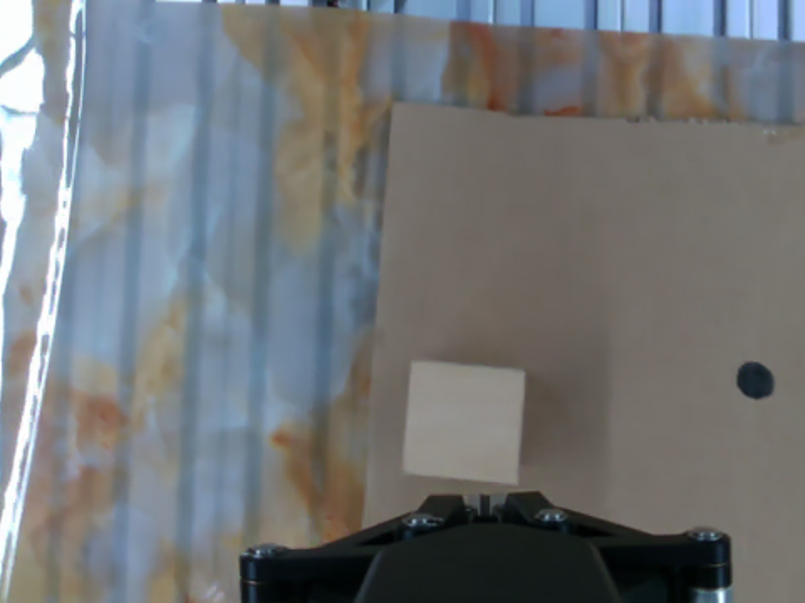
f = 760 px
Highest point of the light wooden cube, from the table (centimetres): 6.8
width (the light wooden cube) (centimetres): 5.9
